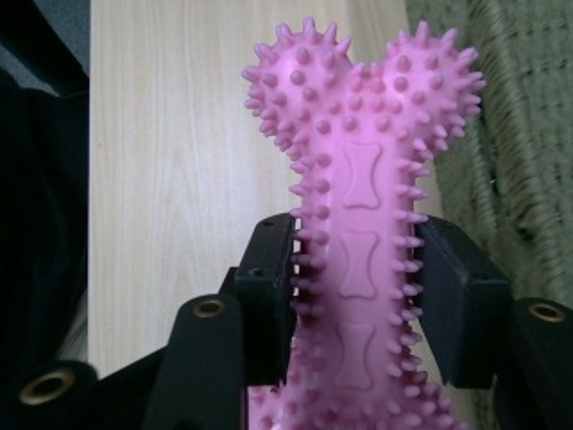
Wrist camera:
nearer item, the spot at pixel column 316, row 344 vs the spot at pixel column 242, row 190 ... spot at pixel column 316, row 344
greater camera distance (the spot at pixel column 221, row 133, the spot at pixel column 382, row 257) ... spot at pixel column 221, row 133
camera range to the spot at pixel column 547, row 393 (cm) ... 4.7
the pink spiky bone-shaped toy at pixel column 357, row 242 distance to camera (cm) ... 7.7
3D dist the pink spiky bone-shaped toy at pixel column 357, row 242 to the spot at pixel column 221, row 133 (cm) ... 22.3
estimated depth of the spot at pixel column 120, row 79 (cm) ... 30.8
camera range to the spot at pixel column 215, row 353 (cm) ... 5.6
